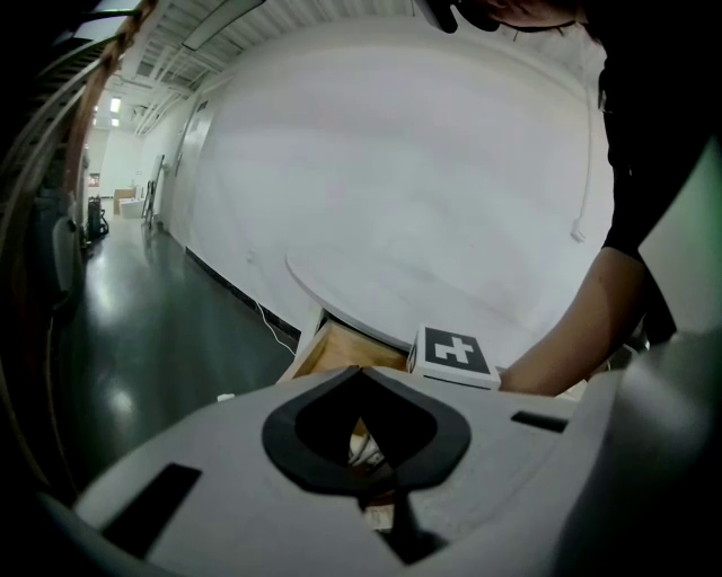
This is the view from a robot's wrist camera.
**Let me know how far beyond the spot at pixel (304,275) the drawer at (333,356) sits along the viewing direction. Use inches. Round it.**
5 inches

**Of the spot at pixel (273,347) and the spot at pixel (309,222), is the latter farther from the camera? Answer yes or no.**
No

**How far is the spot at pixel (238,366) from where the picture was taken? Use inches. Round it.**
38 inches

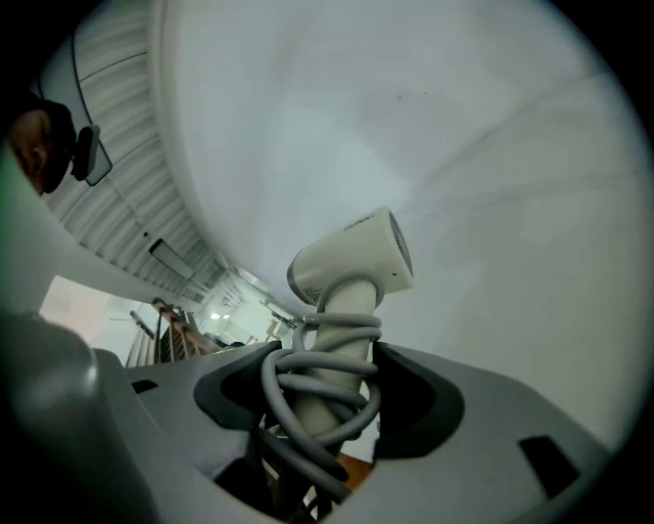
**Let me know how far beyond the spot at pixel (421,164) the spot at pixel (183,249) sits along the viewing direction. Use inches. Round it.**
68 inches

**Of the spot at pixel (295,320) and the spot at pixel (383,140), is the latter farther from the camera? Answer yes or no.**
No

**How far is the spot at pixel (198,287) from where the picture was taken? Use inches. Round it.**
119 inches

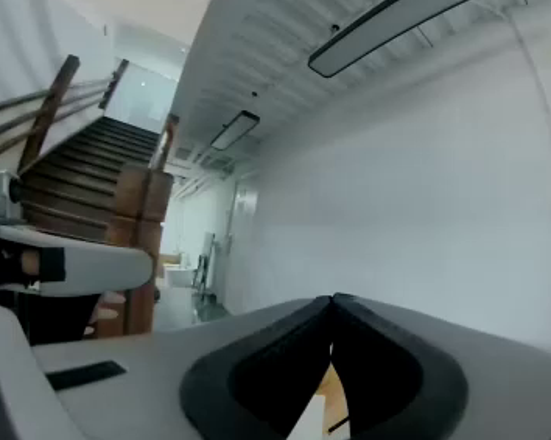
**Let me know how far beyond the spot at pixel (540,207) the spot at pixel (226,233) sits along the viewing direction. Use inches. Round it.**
142 inches

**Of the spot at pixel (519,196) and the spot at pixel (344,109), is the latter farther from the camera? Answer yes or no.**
Yes

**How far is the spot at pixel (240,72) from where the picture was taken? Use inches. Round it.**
81 inches

